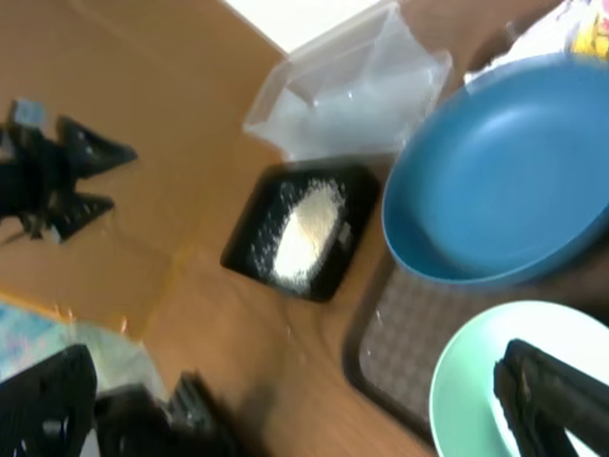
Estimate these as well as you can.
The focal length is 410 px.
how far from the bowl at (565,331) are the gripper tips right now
Approximately 22.0 centimeters.

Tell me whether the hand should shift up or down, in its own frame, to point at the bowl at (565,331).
Down.

